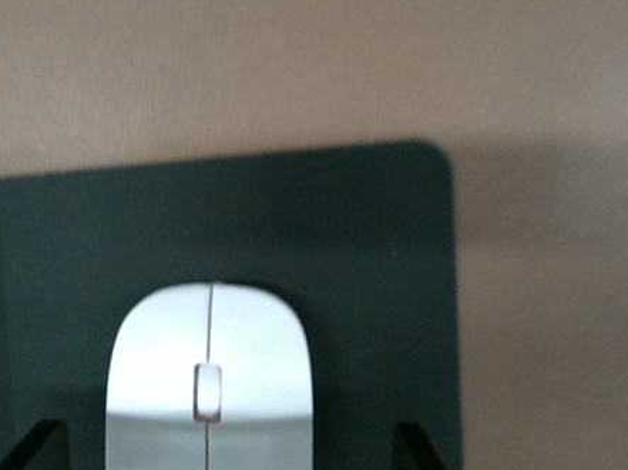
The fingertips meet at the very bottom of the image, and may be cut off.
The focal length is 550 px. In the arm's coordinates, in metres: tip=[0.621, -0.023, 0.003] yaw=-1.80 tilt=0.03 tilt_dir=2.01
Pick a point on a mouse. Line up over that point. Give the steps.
Mouse: at (211, 430)
Where the gripper would land: (230, 452)
Gap right in the picture ≈ -0.004 m
Gap up in the picture ≈ 0.012 m
Picture right, in the arm's axes = (cos(yaw), sin(yaw)) = (cos(-1.80), sin(-1.80)) = (-0.227, -0.974)
Picture up, in the arm's axes = (-sin(yaw), cos(yaw)) = (0.974, -0.227)
Move = gap right · picture right + gap up · picture up = -0.004 · (-0.227, -0.974) + 0.012 · (0.974, -0.227) = (0.013, 0.001) m
New position = tip + move = (0.621, -0.023) + (0.013, 0.001) = (0.634, -0.022) m
Length of the move = √(0.013² + 0.001²) = 0.013 m
Already lined up (within 0.02 m)? 0.013 < 0.02, so yes
